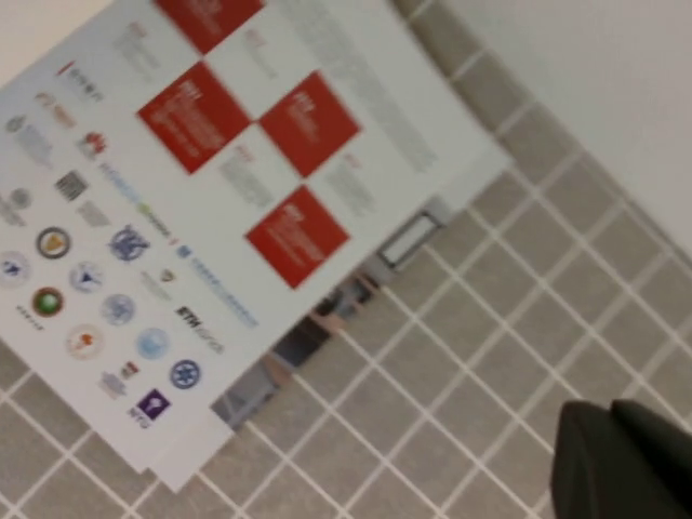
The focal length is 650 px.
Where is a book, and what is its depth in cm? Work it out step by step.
Pixel: (216, 162)
Opposite edges: (63, 40), (320, 298)
Size in pixels = √((320 − 63)² + (298 − 40)²) = 364 px
Real size ≈ 20.9 cm
Distance = focal length × real size / size in pixels = 650 × 20.9 / 364 = 37.3 cm
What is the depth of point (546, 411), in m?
0.442
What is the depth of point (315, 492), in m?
0.406
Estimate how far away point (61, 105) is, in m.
0.369
